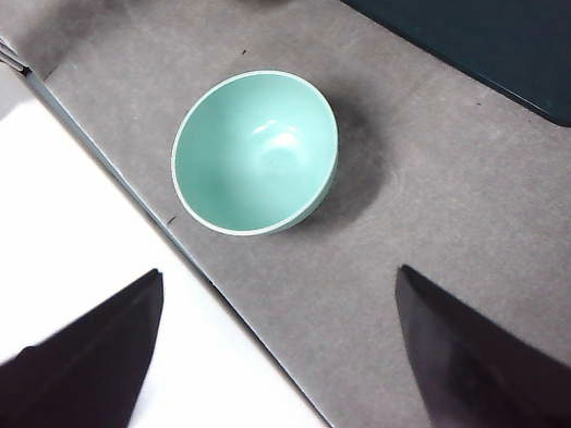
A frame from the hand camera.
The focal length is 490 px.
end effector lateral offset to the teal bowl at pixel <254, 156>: left: 2.0 centimeters
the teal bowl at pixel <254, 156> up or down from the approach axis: down
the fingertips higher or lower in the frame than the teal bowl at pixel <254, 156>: lower
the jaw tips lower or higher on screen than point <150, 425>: higher
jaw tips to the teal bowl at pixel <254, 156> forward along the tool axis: 25.7 centimeters
